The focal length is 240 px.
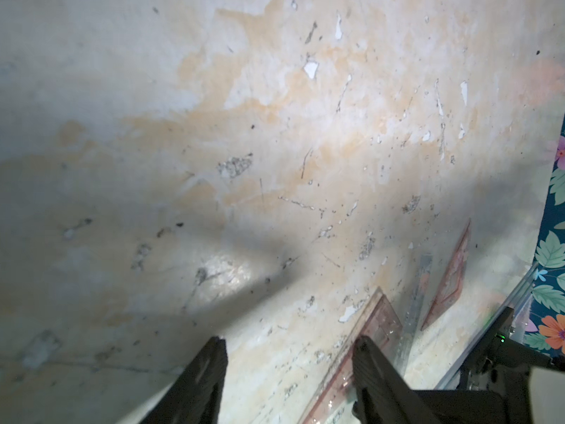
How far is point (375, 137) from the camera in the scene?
13.7 centimetres

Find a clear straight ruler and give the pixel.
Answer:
(419, 290)

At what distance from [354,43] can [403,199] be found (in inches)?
3.89

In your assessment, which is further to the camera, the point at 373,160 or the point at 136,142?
the point at 373,160

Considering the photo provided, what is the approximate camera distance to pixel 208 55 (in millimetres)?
82

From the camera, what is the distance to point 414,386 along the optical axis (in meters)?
0.234

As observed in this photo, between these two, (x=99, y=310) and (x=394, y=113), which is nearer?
(x=99, y=310)

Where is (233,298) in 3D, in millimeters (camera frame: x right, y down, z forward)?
(-21, 35, 103)

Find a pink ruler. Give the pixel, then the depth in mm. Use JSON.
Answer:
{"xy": [379, 322], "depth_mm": 175}

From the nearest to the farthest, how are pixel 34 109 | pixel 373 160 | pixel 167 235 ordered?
pixel 34 109
pixel 167 235
pixel 373 160

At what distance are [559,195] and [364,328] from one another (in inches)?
25.55

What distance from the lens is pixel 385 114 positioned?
0.455 feet

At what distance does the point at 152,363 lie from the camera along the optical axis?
0.293ft

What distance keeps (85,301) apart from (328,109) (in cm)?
11.7

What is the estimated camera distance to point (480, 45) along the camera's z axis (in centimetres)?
19.2

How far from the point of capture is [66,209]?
70 millimetres

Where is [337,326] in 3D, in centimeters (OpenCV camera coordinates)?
(3.5, 6.7, 14.7)

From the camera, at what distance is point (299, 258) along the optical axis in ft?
0.394

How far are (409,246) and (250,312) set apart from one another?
5.39 inches
